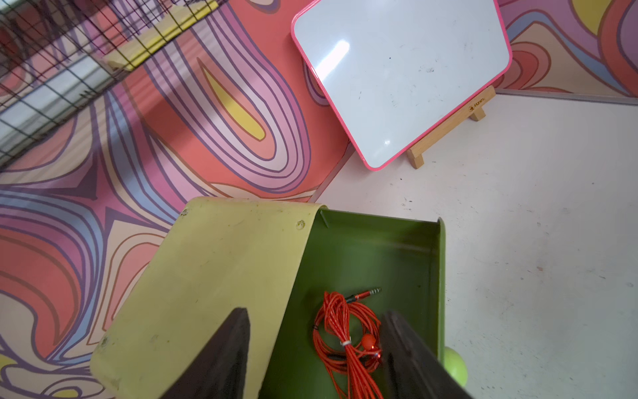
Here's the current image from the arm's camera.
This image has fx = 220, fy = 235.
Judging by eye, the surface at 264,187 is 44.6 cm from the camera.
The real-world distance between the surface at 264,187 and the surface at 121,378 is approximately 31.0 cm.
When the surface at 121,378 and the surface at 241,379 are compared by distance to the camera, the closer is the surface at 241,379.
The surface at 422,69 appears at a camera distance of 39.8 cm.
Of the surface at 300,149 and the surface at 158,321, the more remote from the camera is the surface at 300,149.
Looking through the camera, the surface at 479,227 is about 35.2 cm away.
